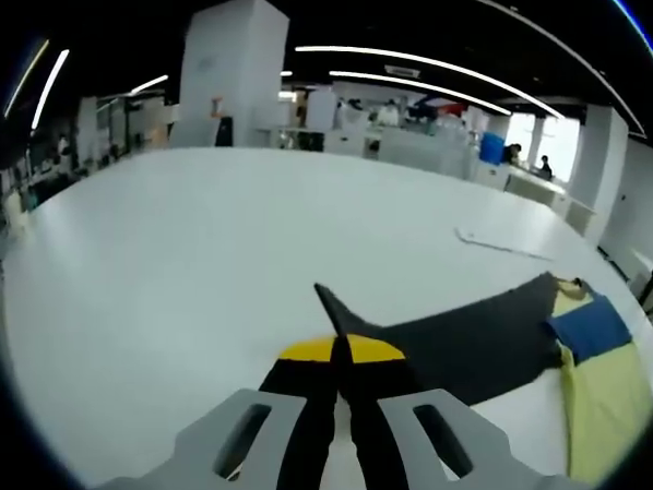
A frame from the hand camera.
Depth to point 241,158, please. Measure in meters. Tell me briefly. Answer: 0.8 metres from the camera.
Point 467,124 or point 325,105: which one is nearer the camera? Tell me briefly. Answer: Pretty sure it's point 325,105.
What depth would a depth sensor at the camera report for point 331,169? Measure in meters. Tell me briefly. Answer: Roughly 0.7 metres from the viewpoint.
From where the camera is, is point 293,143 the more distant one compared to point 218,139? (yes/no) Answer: yes
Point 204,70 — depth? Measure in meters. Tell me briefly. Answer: Point 204,70 sits about 1.9 metres away.
